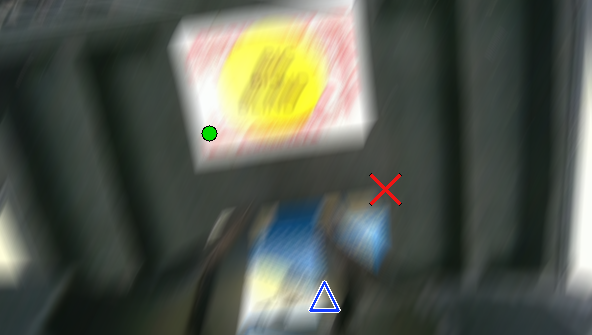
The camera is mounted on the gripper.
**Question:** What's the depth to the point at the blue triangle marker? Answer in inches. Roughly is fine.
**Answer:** 4 inches.

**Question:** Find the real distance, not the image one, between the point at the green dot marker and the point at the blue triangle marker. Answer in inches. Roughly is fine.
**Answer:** 4 inches.

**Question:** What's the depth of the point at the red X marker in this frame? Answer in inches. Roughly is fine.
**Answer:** 7 inches.

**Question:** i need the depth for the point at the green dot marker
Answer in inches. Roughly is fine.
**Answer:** 6 inches.

